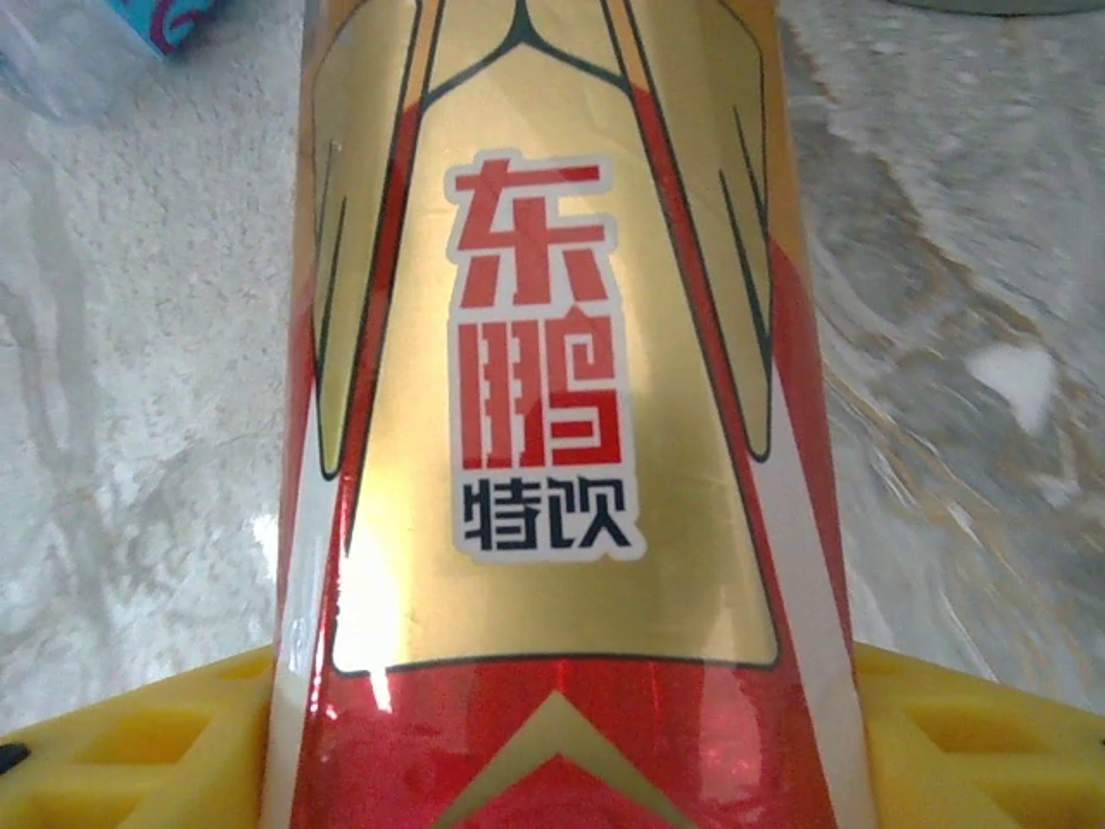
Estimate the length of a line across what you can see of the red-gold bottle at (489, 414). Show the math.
Actual size ≈ 5.5 cm
Edges: (290, 414), (824, 414)
Size in pixels = 824 − 290 = 534 px
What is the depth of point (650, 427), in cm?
5.9
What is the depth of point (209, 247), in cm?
20.2
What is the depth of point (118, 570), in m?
0.19
